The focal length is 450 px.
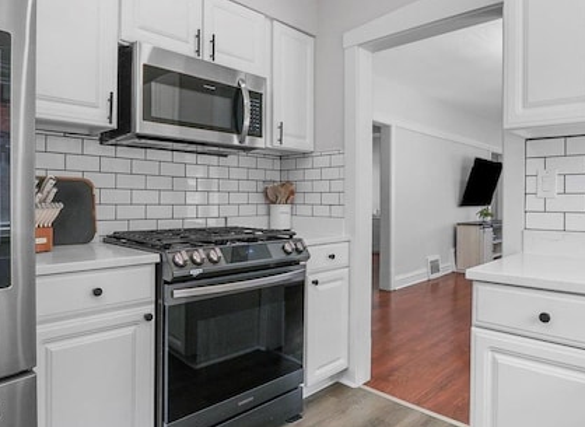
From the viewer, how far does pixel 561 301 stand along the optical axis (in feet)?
4.44

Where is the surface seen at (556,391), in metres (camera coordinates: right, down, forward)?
(0.80, 0.53, 1.38)

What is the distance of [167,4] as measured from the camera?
7.19 feet

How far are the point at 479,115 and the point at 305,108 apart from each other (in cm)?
546

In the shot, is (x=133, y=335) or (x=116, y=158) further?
(x=116, y=158)

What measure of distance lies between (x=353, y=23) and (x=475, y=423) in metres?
2.24

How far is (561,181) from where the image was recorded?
1.91 metres

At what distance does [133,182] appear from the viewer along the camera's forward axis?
2409mm

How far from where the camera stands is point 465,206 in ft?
23.1

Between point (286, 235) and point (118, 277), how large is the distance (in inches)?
34.1

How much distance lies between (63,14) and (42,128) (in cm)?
50

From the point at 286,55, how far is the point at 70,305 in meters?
1.88

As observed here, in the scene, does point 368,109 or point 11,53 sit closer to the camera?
point 11,53

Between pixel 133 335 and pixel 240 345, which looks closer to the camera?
pixel 133 335

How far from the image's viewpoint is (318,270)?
250cm

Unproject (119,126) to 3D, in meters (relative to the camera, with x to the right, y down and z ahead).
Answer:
(-0.81, -0.41, 2.13)

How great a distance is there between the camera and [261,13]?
2609 mm

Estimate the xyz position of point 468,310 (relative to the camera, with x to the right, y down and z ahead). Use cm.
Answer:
(174, 95, 449)

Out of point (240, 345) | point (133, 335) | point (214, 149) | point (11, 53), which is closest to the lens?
point (11, 53)

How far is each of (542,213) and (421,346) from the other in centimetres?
180

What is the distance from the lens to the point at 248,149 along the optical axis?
2626 mm

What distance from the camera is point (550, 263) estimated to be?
1.69 meters

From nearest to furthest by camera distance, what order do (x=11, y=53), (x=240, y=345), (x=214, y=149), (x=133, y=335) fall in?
(x=11, y=53)
(x=133, y=335)
(x=240, y=345)
(x=214, y=149)
